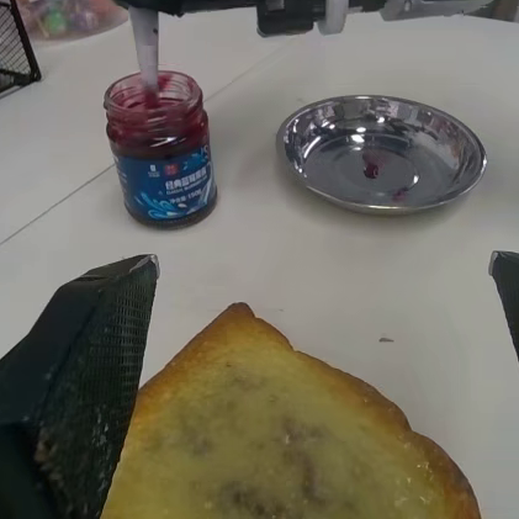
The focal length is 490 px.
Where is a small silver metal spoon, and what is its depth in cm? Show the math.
Location: (148, 49)
Edge pixels: (143, 10), (143, 85)
Size in pixels = 85 - 10 = 75 px
Real size ≈ 4.0 cm
Distance = focal length · real size / size in pixels = 490 · 4.0 / 75 = 26.1 cm
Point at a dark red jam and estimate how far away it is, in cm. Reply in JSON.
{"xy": [148, 111], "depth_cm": 25.2}
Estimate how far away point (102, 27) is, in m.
0.567
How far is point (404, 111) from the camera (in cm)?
37.2
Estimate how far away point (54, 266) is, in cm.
28.1
